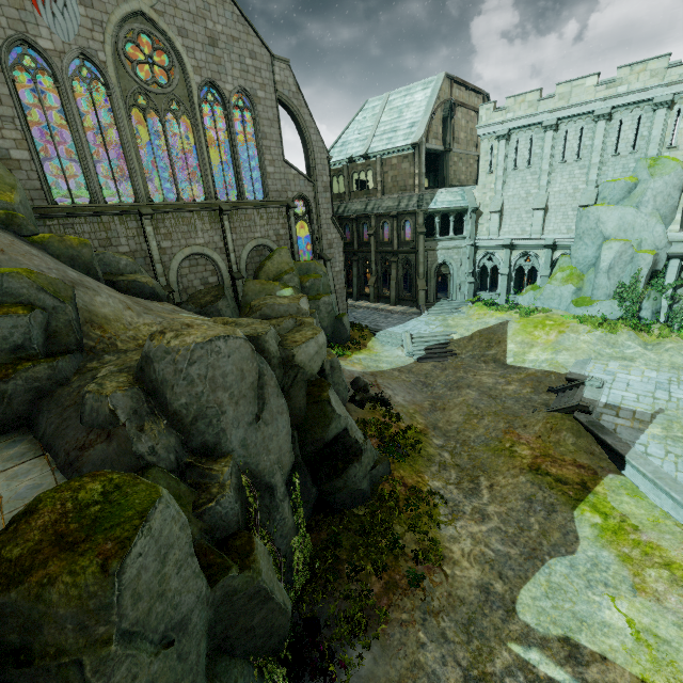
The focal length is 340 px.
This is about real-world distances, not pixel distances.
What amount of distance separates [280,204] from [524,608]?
25873 millimetres

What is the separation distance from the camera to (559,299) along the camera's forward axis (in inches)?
1056

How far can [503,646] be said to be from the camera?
29.0ft

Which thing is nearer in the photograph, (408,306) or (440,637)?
(440,637)

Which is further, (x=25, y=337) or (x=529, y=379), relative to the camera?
(x=529, y=379)

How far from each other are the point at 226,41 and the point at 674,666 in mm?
33045

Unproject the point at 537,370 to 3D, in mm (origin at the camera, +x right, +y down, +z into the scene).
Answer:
(12141, 1819, 21172)

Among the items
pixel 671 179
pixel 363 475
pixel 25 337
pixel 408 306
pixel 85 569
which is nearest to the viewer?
pixel 85 569

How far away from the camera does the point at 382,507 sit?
1262 cm

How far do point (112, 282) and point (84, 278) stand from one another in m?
3.65

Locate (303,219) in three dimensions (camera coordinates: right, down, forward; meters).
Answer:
(-3.14, -10.11, 28.27)

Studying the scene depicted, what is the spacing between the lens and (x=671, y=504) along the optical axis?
11.4 metres

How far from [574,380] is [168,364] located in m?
20.2

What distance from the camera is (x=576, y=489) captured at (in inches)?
505

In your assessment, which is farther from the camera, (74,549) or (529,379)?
(529,379)

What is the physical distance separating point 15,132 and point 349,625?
2347 centimetres

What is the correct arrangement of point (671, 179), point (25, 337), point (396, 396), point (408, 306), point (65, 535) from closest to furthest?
1. point (65, 535)
2. point (25, 337)
3. point (396, 396)
4. point (671, 179)
5. point (408, 306)

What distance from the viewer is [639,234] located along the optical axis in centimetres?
2298

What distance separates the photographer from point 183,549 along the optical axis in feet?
18.5

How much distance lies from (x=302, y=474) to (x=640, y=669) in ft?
31.5

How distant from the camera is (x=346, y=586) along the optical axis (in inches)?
408

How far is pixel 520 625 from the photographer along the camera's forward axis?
920cm

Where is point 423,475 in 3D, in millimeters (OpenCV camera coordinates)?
(3461, 5678, 14477)
